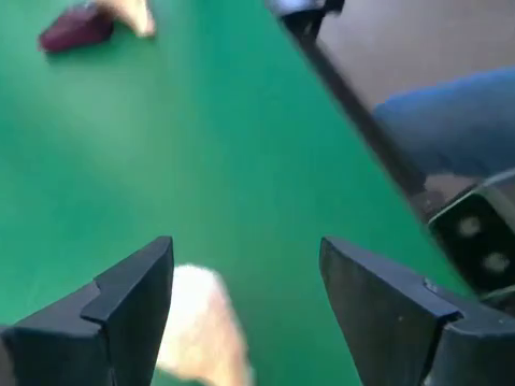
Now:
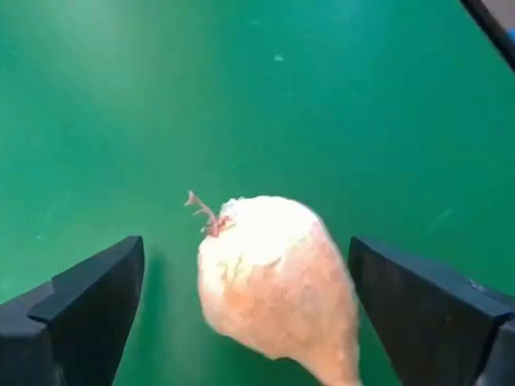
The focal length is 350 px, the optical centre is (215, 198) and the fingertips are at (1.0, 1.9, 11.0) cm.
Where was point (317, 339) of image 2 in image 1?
[210, 366]
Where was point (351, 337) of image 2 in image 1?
[239, 361]
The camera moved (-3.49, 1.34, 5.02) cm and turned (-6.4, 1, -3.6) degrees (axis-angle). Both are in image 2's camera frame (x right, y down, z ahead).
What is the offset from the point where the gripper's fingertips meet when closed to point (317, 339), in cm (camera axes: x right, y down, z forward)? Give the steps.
Same point in image 1: (210, 366)
Lens distortion: small
With the camera's turn undone = (210, 366) rotated by (6.4, -1, 3.6) degrees = (195, 319)
Disparity in x = 195 - 317 = -122 px
Pixels from centre = 195 - 215 = -20 px
Depth = (focal length · move right - pixels from centre · move ahead) / disparity = (350 · (-3.49) - (-20) · 5.02) / (-122) = (-1221.5 - (-100.4)) / (-122) = -1121.1 / (-122) = 9.2 cm
Right of the camera = (x - centre x) · depth / focal length = (317 - 215) · 9.2 / 350 = 2.7 cm
Down from the camera = (y - centre y) · depth / focal length = (339 - 198) · 9.2 / 350 = 3.7 cm
Offset = (right, down, depth) - fingertips = (2.7, 3.7, 9.2) - (1.0, 1.9, 11.0) = (1.7, 1.8, -1.8) cm
Would the fingertips close on that exact spot? maybe
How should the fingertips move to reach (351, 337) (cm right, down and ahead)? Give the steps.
Same point in image 1: (239, 361)
Lens distortion: small
With the camera's turn undone = (239, 361) rotated by (6.4, -1, 3.6) degrees = (223, 316)
Disparity in x = 223 - 351 = -128 px
Pixels from centre = 223 - 215 = 8 px
Depth = (focal length · move right - pixels from centre · move ahead) / disparity = (350 · (-3.49) - 8 · 5.02) / (-128) = (-1221.5 - 40.16) / (-128) = -1261.66 / (-128) = 9.9 cm
Right of the camera = (x - centre x) · depth / focal length = (351 - 215) · 9.9 / 350 = 3.8 cm
Down from the camera = (y - centre y) · depth / focal length = (337 - 198) · 9.9 / 350 = 3.9 cm
Offset = (right, down, depth) - fingertips = (3.8, 3.9, 9.9) - (1.0, 1.9, 11.0) = (2.8, 2.0, -1.1) cm
Would the fingertips close on that exact spot? maybe
